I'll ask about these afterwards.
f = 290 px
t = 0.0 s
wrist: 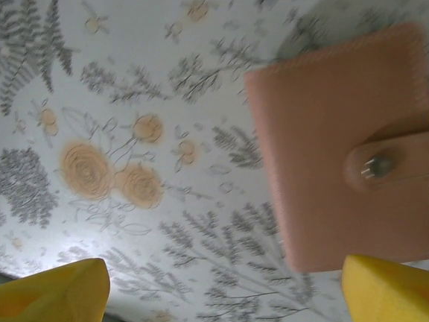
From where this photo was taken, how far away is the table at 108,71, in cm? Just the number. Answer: 17.1
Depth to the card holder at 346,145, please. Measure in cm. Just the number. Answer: 12.4
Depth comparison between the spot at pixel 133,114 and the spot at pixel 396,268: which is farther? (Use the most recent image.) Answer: spot at pixel 133,114
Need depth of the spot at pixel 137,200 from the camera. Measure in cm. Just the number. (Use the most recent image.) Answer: 19.0
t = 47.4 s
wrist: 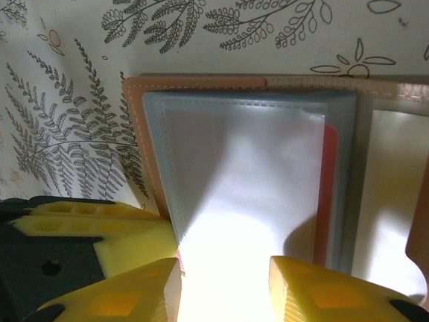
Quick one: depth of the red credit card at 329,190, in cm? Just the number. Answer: 7.8
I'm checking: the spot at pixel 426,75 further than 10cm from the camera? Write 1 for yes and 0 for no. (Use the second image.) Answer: 0
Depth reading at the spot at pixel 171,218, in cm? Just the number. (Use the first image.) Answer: 18.6
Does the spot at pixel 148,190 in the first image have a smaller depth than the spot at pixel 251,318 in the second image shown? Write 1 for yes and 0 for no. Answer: 0
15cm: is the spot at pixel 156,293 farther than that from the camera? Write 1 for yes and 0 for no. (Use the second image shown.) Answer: 0
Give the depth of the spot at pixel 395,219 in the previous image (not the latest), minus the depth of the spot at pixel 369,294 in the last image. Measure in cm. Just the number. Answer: 6.4
